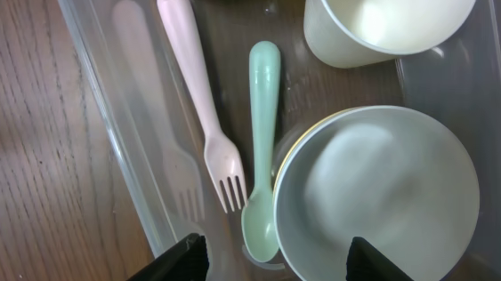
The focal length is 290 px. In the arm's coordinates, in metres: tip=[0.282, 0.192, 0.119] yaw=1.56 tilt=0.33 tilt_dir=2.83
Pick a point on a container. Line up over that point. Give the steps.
Container: at (473, 82)
Spot straight below the gripper: (258, 181)
Gap right in the picture ≈ 0.170 m
Gap up in the picture ≈ 0.076 m
Picture right, in the arm's axes = (cos(yaw), sin(yaw)) = (cos(1.56), sin(1.56)) = (0.011, 1.000)
Picture up, in the arm's axes = (-sin(yaw), cos(yaw)) = (-1.000, 0.011)
Move = gap right * picture right + gap up * picture up = 0.170 * (0.011, 1.000) + 0.076 * (-1.000, 0.011) = (-0.074, 0.171) m
Goal = tip + move = (0.282, 0.192) + (-0.074, 0.171) = (0.208, 0.363) m
Length of the move = sqrt((-0.074)^2 + 0.171^2) = 0.186 m
Lined up before moving (within 0.02 m)? 0.186 >= 0.02, so no
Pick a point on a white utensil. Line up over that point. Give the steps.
White utensil: at (222, 157)
Spot straight below the gripper: (258, 181)
Gap right in the picture ≈ -0.026 m
Gap up in the picture ≈ 0.018 m
Picture right, in the arm's axes = (cos(yaw), sin(yaw)) = (cos(1.56), sin(1.56)) = (0.011, 1.000)
Picture up, in the arm's axes = (-sin(yaw), cos(yaw)) = (-1.000, 0.011)
Move = gap right * picture right + gap up * picture up = -0.026 * (0.011, 1.000) + 0.018 * (-1.000, 0.011) = (-0.018, -0.026) m
Goal = tip + move = (0.282, 0.192) + (-0.018, -0.026) = (0.264, 0.166) m
Length of the move = sqrt((-0.018)^2 + (-0.026)^2) = 0.032 m
Lined up before moving (within 0.02 m)? 0.032 >= 0.02, so no
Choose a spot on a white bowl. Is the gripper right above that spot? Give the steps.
White bowl: at (404, 158)
Spot straight below the gripper: (258, 181)
Gap right in the picture ≈ 0.091 m
Gap up in the picture ≈ 0.021 m
Picture right, in the arm's axes = (cos(yaw), sin(yaw)) = (cos(1.56), sin(1.56)) = (0.011, 1.000)
Picture up, in the arm's axes = (-sin(yaw), cos(yaw)) = (-1.000, 0.011)
Move = gap right * picture right + gap up * picture up = 0.091 * (0.011, 1.000) + 0.021 * (-1.000, 0.011) = (-0.020, 0.091) m
Goal = tip + move = (0.282, 0.192) + (-0.020, 0.091) = (0.262, 0.283) m
Length of the move = sqrt((-0.020)^2 + 0.091^2) = 0.093 m
Lined up (within 0.02 m)? 0.093 >= 0.02, so no
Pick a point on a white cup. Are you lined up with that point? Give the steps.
White cup: at (364, 28)
Spot straight below the gripper: (258, 181)
Gap right in the picture ≈ 0.079 m
Gap up in the picture ≈ 0.113 m
Picture right, in the arm's axes = (cos(yaw), sin(yaw)) = (cos(1.56), sin(1.56)) = (0.011, 1.000)
Picture up, in the arm's axes = (-sin(yaw), cos(yaw)) = (-1.000, 0.011)
Move = gap right * picture right + gap up * picture up = 0.079 * (0.011, 1.000) + 0.113 * (-1.000, 0.011) = (-0.112, 0.080) m
Goal = tip + move = (0.282, 0.192) + (-0.112, 0.080) = (0.170, 0.272) m
Length of the move = sqrt((-0.112)^2 + 0.080^2) = 0.138 m
Lined up (within 0.02 m)? 0.138 >= 0.02, so no
